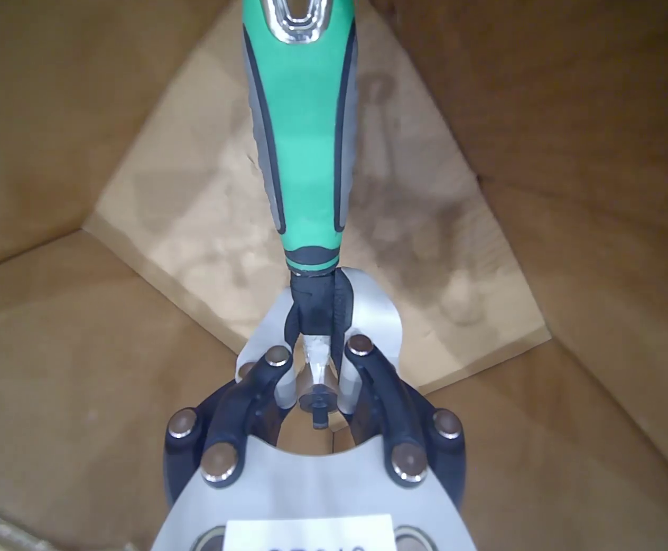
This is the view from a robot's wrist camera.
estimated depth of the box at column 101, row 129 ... 119 mm.
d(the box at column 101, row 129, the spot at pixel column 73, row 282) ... 97 mm.
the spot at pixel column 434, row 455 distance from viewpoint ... 65 mm.
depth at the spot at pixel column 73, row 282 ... 149 mm.
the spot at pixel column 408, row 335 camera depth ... 206 mm.
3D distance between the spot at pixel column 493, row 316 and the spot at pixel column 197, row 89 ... 250 mm.
